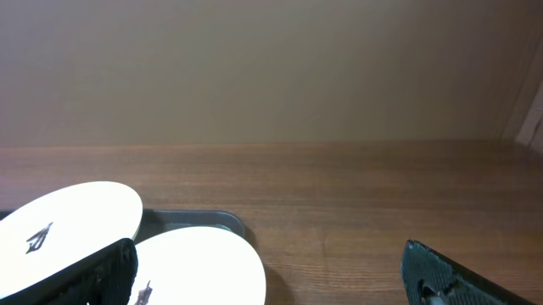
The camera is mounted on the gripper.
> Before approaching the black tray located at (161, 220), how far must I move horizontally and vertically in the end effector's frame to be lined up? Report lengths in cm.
15.3 left and 17.8 down
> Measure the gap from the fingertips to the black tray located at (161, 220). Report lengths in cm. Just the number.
33.4
